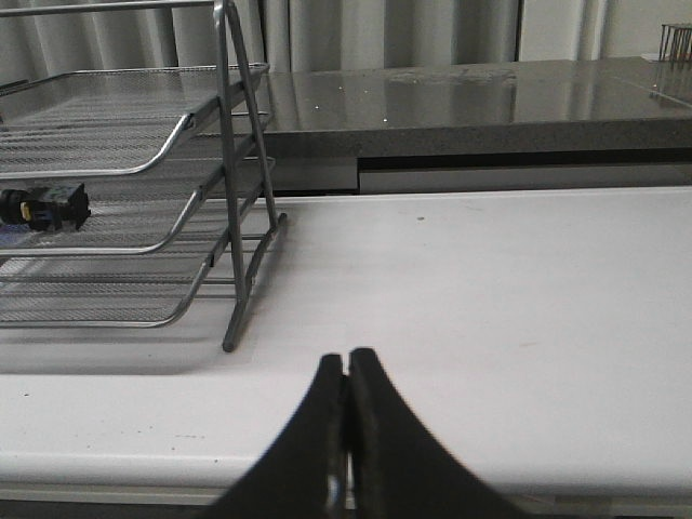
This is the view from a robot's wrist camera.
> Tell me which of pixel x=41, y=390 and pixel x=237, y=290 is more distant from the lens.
From the camera's viewpoint, the farther of pixel x=41, y=390 and pixel x=237, y=290 is pixel x=237, y=290.
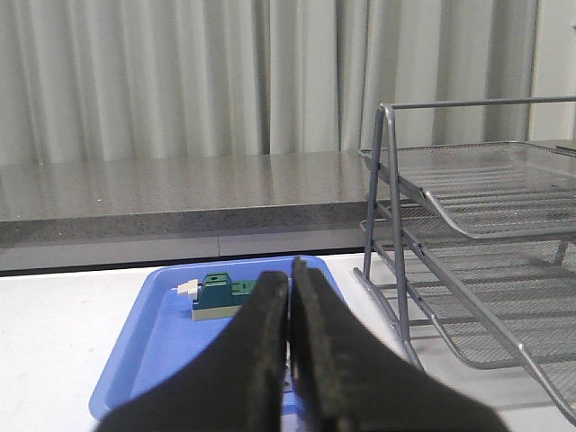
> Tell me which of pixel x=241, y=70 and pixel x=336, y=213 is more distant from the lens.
From the camera's viewpoint, the farther of pixel x=241, y=70 and pixel x=336, y=213 is pixel x=241, y=70.
